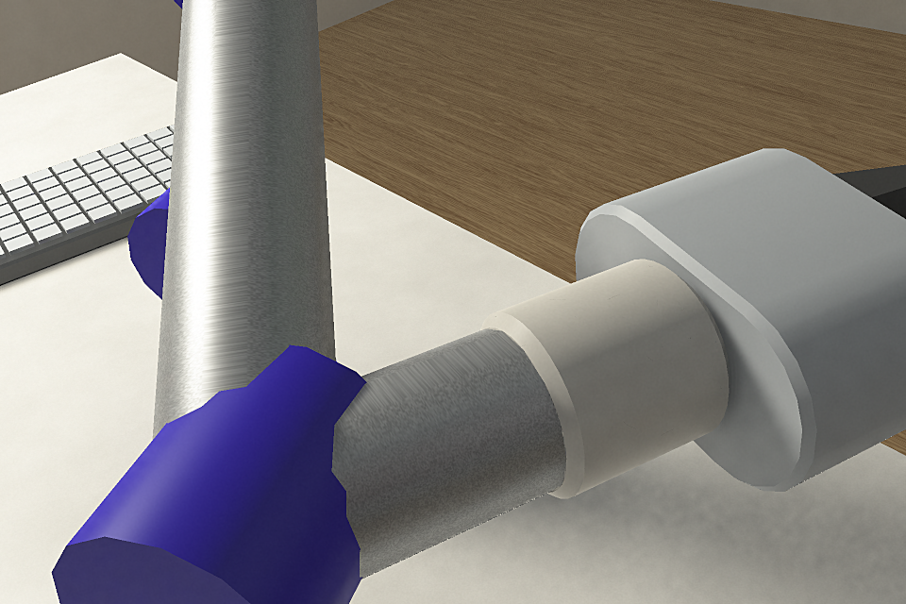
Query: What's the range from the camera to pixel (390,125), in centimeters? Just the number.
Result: 296.6
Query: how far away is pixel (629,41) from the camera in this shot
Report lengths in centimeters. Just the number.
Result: 328.5
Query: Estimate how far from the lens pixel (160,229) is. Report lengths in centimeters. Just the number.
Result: 41.8
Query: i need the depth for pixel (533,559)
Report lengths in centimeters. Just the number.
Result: 42.0
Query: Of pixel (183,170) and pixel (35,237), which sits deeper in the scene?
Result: pixel (35,237)
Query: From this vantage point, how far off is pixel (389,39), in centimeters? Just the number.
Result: 356.3
